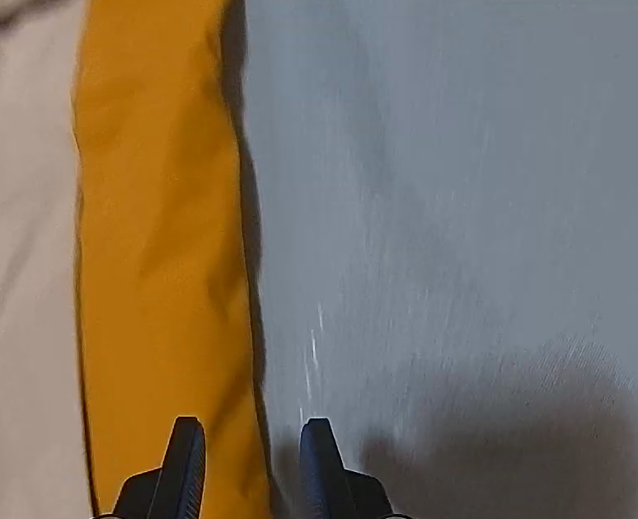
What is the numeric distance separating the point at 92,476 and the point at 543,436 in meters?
0.158

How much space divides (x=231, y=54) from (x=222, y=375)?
146 millimetres

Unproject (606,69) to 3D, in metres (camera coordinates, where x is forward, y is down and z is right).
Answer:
(0.195, -0.087, 0.133)

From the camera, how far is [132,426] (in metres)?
0.154

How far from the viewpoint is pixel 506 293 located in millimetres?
171

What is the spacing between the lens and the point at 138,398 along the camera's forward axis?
15.5cm

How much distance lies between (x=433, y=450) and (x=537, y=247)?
8.0 cm

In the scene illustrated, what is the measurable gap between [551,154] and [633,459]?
0.117 meters

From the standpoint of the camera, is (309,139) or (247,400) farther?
(309,139)

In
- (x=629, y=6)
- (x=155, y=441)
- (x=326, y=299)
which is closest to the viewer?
(x=155, y=441)

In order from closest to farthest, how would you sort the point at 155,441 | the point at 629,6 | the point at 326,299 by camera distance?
the point at 155,441, the point at 326,299, the point at 629,6

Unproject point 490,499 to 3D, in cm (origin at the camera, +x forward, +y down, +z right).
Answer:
(14.9, 7.7, 5.9)

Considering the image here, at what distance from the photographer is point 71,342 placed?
0.173 metres

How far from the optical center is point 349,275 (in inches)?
7.07

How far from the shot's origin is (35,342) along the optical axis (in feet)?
0.572

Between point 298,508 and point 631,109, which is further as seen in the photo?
point 631,109

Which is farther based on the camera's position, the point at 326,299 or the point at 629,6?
the point at 629,6

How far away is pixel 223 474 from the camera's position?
0.148m

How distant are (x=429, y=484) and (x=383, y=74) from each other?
0.159 m

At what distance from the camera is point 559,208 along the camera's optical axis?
0.178 metres

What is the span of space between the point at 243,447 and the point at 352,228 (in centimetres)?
8.5

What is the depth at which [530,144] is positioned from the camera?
0.615 feet

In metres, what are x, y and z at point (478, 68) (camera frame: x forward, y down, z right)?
(0.201, -0.081, 0.070)
